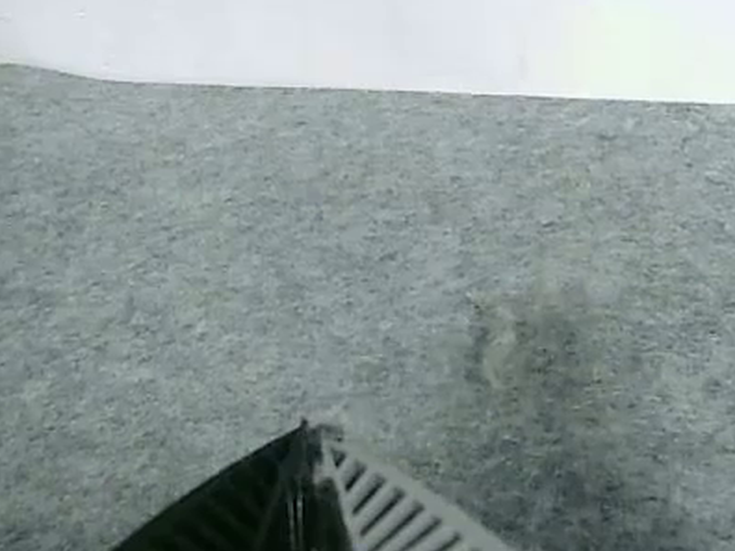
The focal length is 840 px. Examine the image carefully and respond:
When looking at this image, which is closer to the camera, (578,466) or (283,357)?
(578,466)

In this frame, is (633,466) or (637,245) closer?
(633,466)

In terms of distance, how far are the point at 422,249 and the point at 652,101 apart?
6.70 inches

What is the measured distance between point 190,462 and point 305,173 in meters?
0.19

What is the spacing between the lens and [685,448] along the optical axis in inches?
9.94

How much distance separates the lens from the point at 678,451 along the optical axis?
252mm

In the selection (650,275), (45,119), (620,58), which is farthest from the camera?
(45,119)

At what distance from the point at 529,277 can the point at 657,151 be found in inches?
4.52

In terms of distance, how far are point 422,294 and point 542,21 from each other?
0.18 metres

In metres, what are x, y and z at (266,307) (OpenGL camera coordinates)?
(-0.040, -0.012, -0.329)

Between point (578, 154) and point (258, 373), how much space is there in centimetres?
19.7

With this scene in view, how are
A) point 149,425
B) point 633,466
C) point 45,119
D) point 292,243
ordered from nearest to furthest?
1. point 633,466
2. point 149,425
3. point 292,243
4. point 45,119

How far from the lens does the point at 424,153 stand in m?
0.42

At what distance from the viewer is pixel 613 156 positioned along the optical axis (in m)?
0.40

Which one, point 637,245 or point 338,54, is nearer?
point 637,245

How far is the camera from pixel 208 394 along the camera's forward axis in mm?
291

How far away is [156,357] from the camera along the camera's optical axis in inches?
12.19

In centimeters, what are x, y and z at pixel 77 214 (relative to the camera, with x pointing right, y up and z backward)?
(-13.8, 2.9, -40.0)

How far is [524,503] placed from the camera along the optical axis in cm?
24.1

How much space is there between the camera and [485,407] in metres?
0.27

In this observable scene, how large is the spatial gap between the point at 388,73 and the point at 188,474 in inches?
11.20

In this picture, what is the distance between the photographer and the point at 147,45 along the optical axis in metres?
0.51

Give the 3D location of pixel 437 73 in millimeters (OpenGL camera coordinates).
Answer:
(38, 110, -466)
